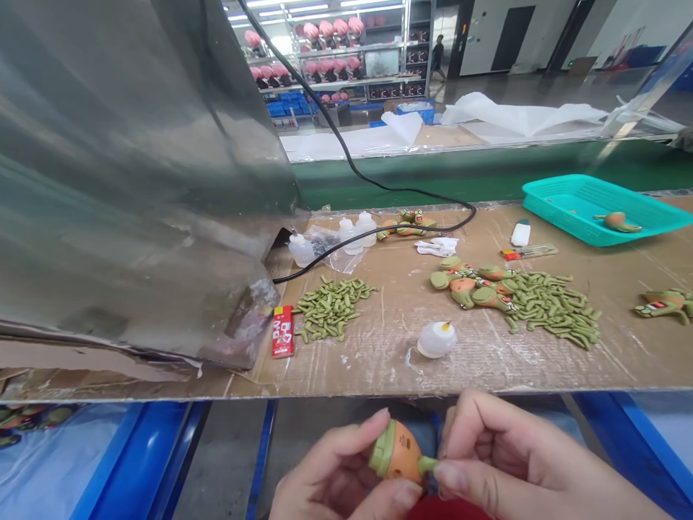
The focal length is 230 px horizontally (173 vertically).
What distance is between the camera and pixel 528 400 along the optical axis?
1.178 ft

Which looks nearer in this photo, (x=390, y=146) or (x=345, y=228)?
(x=345, y=228)

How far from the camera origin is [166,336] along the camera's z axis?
0.188m

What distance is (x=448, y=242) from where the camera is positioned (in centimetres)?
36.7

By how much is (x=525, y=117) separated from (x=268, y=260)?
3.543ft

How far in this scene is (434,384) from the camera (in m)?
0.246

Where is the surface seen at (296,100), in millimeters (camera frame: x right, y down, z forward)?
(-960, -4093, 4308)

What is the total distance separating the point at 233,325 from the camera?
0.851ft

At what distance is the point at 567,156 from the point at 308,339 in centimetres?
121.8

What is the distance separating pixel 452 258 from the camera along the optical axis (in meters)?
0.341

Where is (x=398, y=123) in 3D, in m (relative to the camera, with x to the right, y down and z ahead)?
(0.195, -0.678, 0.808)

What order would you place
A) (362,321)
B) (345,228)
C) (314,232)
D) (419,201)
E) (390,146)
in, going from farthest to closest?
(390,146) → (419,201) → (314,232) → (345,228) → (362,321)

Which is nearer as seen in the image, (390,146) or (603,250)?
(603,250)

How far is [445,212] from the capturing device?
1.516 feet

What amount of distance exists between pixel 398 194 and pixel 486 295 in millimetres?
387

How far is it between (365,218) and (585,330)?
35.1 cm

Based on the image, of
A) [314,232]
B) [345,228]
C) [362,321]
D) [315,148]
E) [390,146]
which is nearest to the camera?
[362,321]

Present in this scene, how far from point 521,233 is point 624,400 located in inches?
13.25

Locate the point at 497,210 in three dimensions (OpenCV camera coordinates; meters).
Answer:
(0.318, -0.137, 0.445)

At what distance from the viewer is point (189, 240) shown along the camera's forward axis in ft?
0.680

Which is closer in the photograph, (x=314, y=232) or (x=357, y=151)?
(x=314, y=232)

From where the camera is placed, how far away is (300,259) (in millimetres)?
386

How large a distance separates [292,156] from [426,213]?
65.1cm
